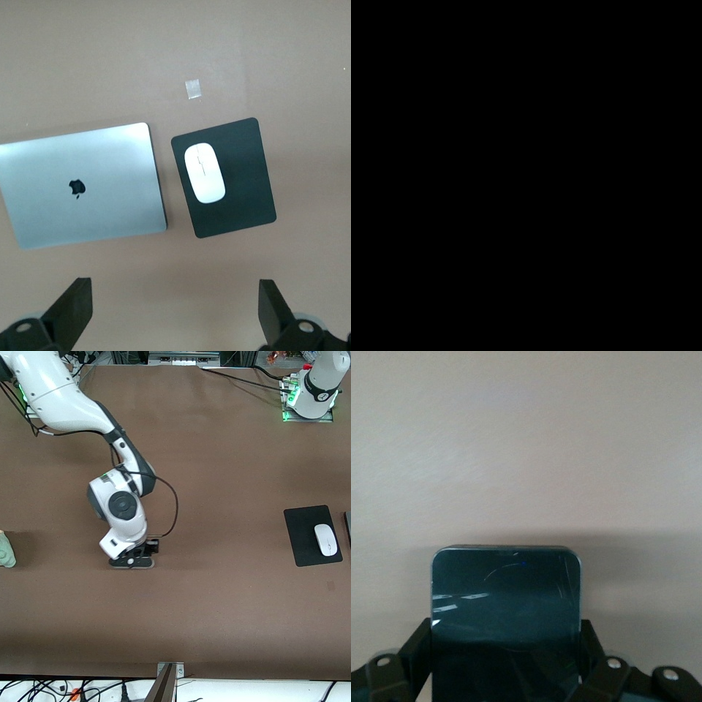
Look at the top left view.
> i need the depth for the small tape square at (194,88)
Use inches.
Around 19.7 in
> I'd like the distance from the camera to point (237,257). Use inches.
Around 22.2 in
> Estimate the camera's range to point (163,110). Use inches.
Around 20.2 in
> between point (237,89) and point (150,328) which is further from camera
Point (150,328)
